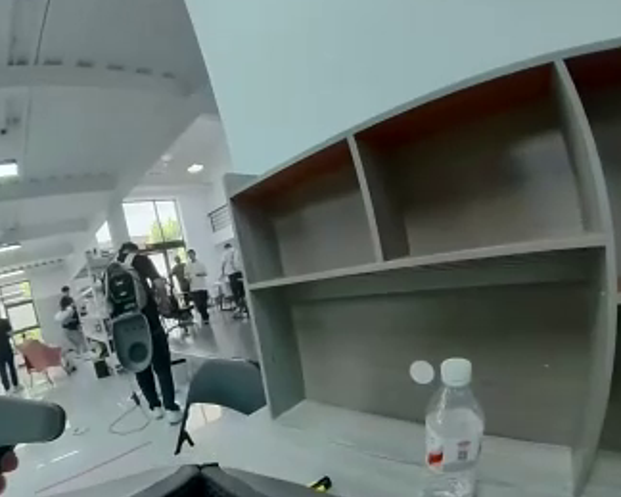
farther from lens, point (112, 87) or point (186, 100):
point (186, 100)
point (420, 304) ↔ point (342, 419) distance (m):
0.3
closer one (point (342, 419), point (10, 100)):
point (342, 419)
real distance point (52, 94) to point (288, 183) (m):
2.3
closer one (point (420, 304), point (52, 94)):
point (420, 304)
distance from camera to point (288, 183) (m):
0.7
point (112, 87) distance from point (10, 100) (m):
0.8
